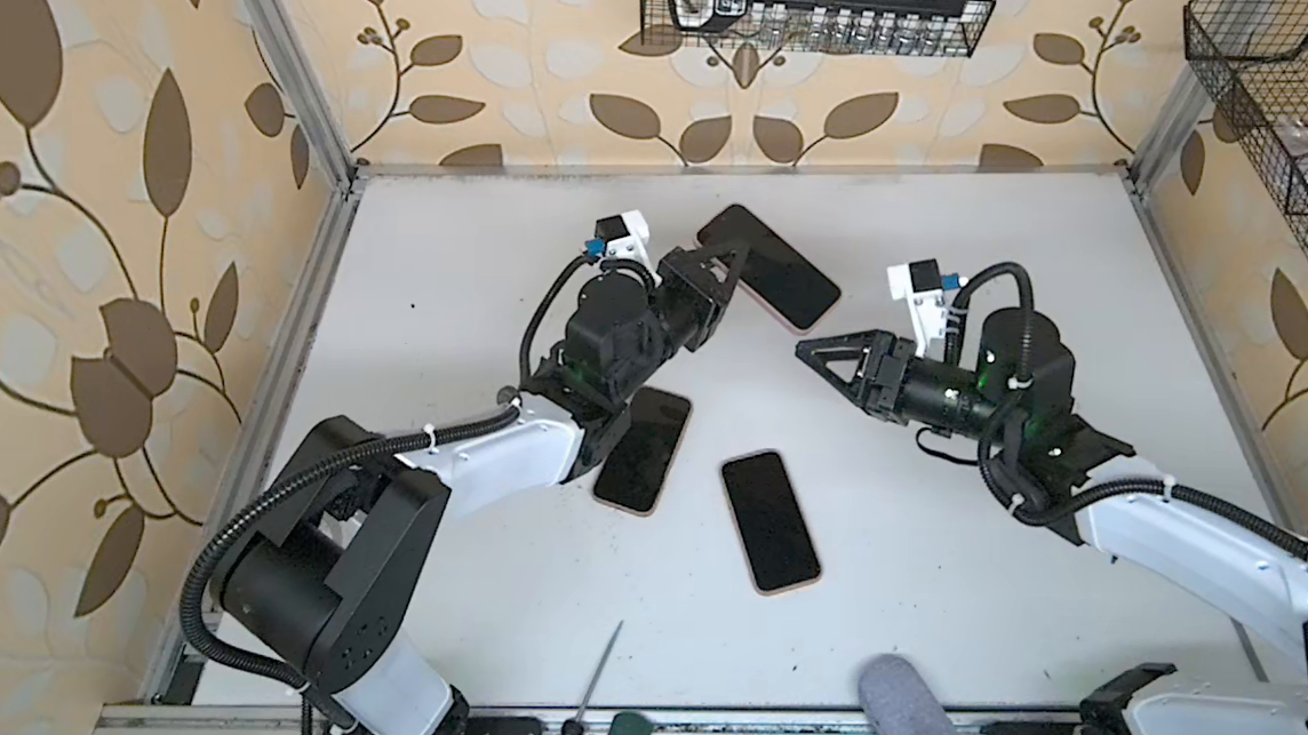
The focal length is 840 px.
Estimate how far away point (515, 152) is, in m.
1.240
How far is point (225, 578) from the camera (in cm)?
47.1
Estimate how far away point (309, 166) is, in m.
1.205
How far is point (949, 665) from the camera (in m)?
0.800
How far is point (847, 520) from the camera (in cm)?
89.6
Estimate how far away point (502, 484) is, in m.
0.579
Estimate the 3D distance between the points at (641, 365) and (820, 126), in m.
0.603
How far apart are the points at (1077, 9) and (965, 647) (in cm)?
76.6
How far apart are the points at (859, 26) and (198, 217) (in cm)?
74.9
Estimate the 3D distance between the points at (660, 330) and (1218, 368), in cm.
76.9
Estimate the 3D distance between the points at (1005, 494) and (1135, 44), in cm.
71.5
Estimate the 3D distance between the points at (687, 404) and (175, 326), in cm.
55.6
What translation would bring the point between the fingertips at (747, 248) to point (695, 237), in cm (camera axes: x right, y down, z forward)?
-5.1, -1.1, -0.8
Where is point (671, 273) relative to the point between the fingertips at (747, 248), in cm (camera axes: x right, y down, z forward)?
-7.3, 2.3, -7.7
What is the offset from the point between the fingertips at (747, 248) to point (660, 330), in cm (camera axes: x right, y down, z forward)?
-8.2, 7.3, -9.0
